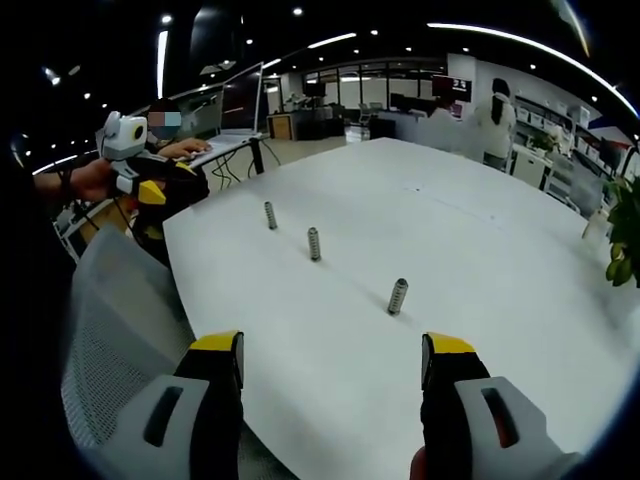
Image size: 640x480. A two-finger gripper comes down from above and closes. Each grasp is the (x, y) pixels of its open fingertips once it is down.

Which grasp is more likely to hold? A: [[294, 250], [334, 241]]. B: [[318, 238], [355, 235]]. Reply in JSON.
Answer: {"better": "A", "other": "misses"}

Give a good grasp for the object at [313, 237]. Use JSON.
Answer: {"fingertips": [[295, 246], [333, 244]]}

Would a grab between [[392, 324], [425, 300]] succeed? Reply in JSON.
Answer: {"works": false, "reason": "misses"}

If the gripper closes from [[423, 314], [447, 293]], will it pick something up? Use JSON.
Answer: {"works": false, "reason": "misses"}

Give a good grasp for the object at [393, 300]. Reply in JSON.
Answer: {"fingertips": [[382, 294], [412, 302]]}

